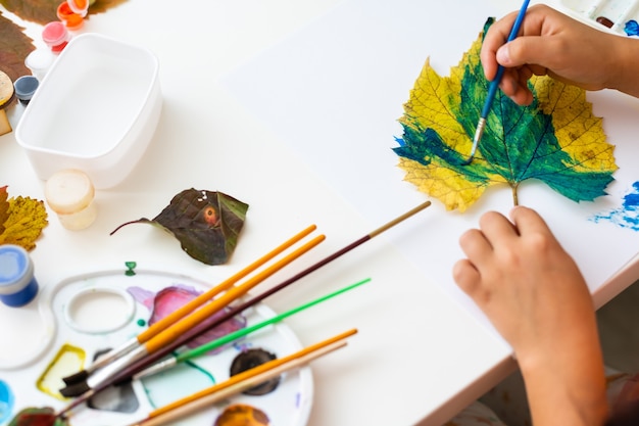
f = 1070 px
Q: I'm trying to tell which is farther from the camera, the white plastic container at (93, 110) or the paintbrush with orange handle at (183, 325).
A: It would be the white plastic container.
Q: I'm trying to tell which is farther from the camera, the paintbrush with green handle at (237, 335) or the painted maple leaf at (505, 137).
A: It would be the painted maple leaf.
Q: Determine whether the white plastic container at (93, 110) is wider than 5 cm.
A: yes
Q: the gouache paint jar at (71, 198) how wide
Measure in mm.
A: I'd put it at 29 mm.
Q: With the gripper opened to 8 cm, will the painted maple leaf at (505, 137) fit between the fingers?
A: no
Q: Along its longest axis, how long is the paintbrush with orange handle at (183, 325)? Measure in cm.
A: close to 17.2 cm
